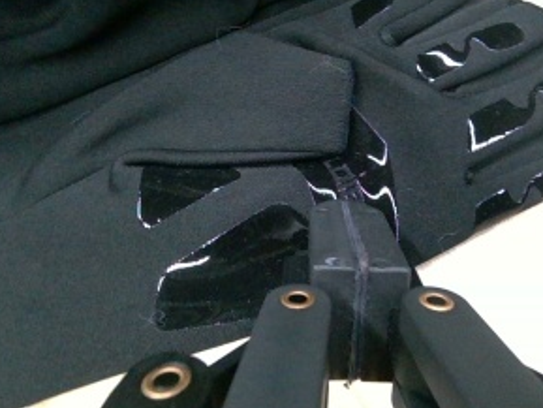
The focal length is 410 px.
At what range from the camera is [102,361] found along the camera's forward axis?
9.1 cm

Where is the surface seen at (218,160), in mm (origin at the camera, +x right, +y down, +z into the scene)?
(-13, -11, 104)

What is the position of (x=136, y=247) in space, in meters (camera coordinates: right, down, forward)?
(-0.031, 0.010, 0.098)

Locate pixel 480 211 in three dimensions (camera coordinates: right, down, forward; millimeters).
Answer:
(48, 2, 91)

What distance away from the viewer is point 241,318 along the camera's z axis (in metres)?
0.091

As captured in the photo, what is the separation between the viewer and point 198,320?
91mm

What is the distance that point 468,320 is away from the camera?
0.202 feet

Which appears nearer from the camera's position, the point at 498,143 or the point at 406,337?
the point at 406,337

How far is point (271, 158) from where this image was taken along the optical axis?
10.1cm

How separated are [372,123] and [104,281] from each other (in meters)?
0.076

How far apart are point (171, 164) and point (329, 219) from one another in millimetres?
46

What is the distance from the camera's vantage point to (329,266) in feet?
0.234

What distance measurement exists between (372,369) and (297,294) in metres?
0.023

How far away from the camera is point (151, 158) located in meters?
0.110

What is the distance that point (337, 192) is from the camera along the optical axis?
97 millimetres

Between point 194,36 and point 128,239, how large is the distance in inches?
3.10

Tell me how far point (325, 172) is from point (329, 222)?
0.018 m

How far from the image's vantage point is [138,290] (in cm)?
9.4

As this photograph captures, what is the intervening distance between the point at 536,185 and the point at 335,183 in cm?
4.7
